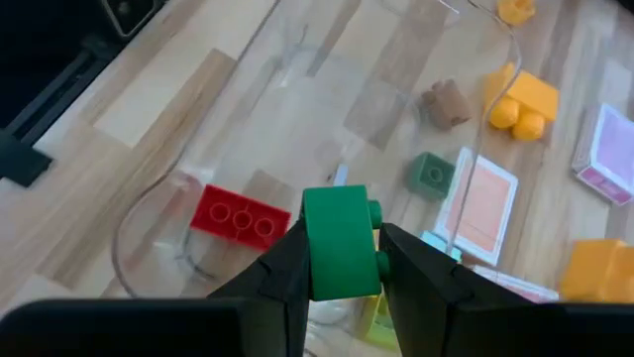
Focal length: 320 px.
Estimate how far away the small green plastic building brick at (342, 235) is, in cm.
8.9
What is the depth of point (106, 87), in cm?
24.8
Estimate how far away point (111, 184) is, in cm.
23.3
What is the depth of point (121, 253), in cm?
22.5
